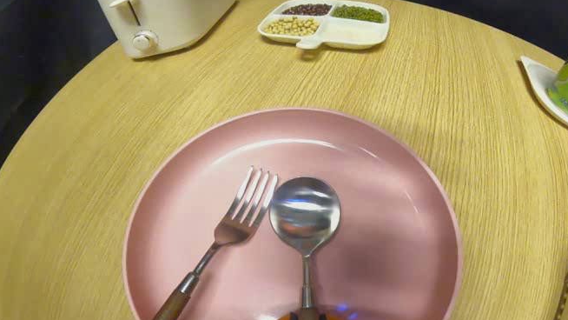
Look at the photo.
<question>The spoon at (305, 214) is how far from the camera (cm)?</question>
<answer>It's 17.5 cm away.</answer>
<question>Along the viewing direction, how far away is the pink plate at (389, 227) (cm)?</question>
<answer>The pink plate at (389, 227) sits about 17.0 cm away.</answer>
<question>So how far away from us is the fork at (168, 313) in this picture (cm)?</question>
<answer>The fork at (168, 313) sits about 12.7 cm away.</answer>
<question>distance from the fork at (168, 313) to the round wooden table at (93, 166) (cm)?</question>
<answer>The distance is about 21.0 cm.</answer>
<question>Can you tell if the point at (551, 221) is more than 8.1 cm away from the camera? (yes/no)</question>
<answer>Yes.</answer>
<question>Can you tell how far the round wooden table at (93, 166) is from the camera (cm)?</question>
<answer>I'd say 25.5 cm.</answer>
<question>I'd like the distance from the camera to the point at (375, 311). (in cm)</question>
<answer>Looks like 13.8 cm.</answer>
